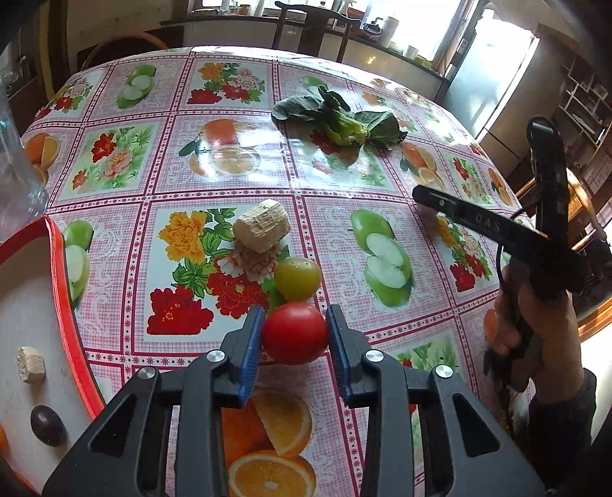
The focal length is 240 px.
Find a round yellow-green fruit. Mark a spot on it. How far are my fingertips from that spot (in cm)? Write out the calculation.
Where the fingertips would meet: pixel (293, 312), depth ≈ 13.1 cm
Round yellow-green fruit: pixel (297, 278), depth ≈ 13.1 cm
Forward = object depth − fingertip depth = 13.1 − 13.1 = 0.0 cm
Right of the fingertips ≈ 0.2 cm
Down from the fingertips ≈ -1.9 cm
Total distance = √(forward² + right² + down²) = √(0.0² + 0.2² + (-1.9)²) = 1.9 cm
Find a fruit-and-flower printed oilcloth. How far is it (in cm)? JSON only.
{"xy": [230, 115], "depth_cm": 22.2}
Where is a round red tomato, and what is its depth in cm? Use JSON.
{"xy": [295, 333], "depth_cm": 10.1}
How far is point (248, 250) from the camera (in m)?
0.15
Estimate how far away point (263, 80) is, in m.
0.25
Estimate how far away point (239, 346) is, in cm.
8.4
